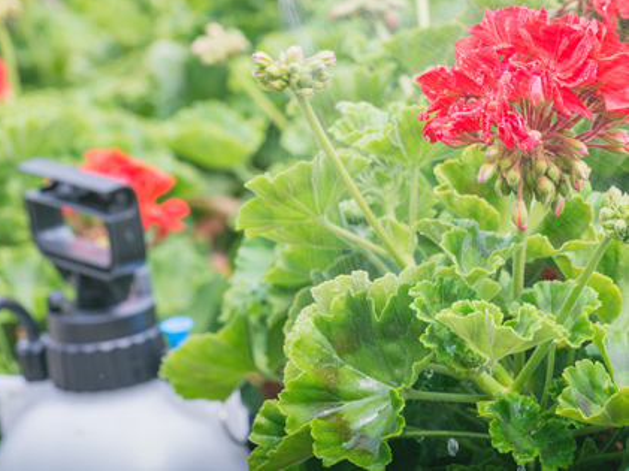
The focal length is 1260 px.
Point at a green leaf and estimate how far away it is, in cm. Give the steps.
Position in the image: (299, 204)
Edges: (239, 229), (368, 163)
Size in the image = √((368 - 239)² + (229 - 163)²) = 145 px
Real size ≈ 7.8 cm
Distance = focal length · real size / size in the image = 1260 · 7.8 / 145 = 67.8 cm
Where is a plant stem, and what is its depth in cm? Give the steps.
Position in the image: (350, 181)
Edges: (295, 94), (404, 268)
Size in the image = √((404 - 295)² + (268 - 94)²) = 205 px
Real size ≈ 10.6 cm
Distance = focal length · real size / size in the image = 1260 · 10.6 / 205 = 65.2 cm
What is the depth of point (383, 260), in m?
0.71
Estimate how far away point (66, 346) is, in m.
0.82
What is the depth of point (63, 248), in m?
0.85
